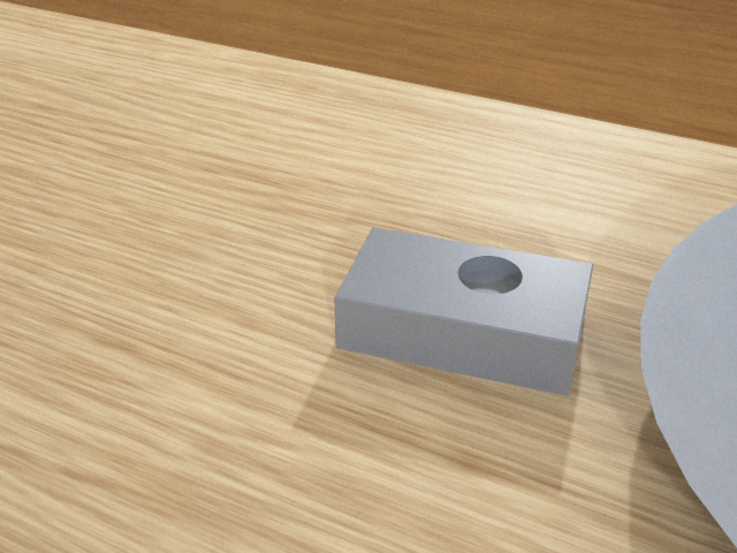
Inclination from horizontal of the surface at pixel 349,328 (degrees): 90°
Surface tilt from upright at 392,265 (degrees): 90°
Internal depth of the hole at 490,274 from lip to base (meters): 0.006 m
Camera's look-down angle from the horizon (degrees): 37°
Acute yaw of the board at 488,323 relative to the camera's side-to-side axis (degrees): 17°
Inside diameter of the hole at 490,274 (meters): 0.019 m
